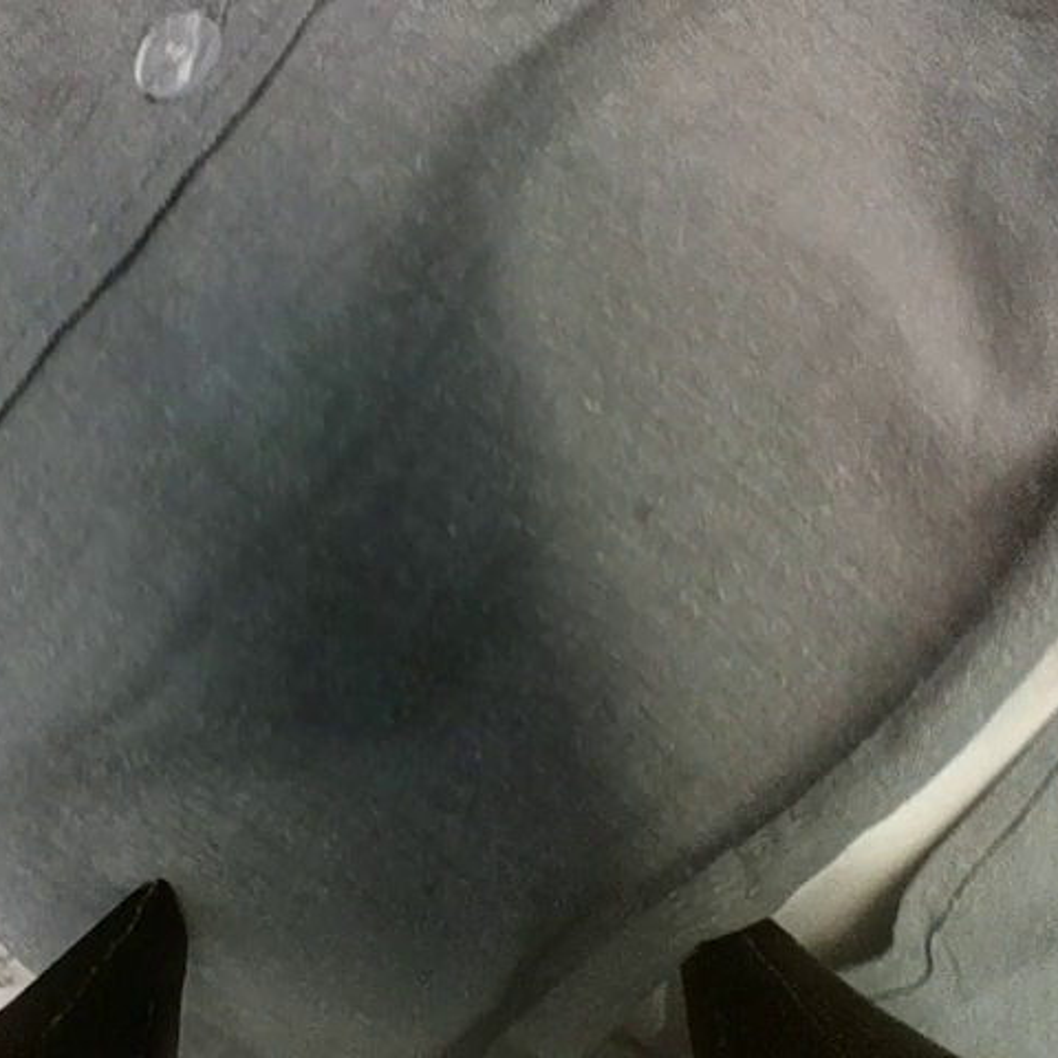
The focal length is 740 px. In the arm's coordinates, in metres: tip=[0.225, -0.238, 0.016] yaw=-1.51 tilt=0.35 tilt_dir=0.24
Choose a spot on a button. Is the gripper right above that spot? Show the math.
Button: at (177, 49)
Where the gripper would land: (436, 908)
Gap right in the picture ~ -0.036 m
Gap up in the picture ~ 0.127 m
Picture right, in the arm's axes = (cos(yaw), sin(yaw)) = (cos(-1.51), sin(-1.51)) = (0.061, -0.998)
Picture up, in the arm's axes = (-sin(yaw), cos(yaw)) = (0.998, 0.061)
Move = gap right * picture right + gap up * picture up = -0.036 * (0.061, -0.998) + 0.127 * (0.998, 0.061) = (0.125, 0.044) m
Goal = tip + move = (0.225, -0.238) + (0.125, 0.044) = (0.350, -0.194) m
Length of the move = sqrt(0.125**2 + 0.044**2) = 0.133 m
Lined up (within 0.02 m)? 0.133 >= 0.02, so no
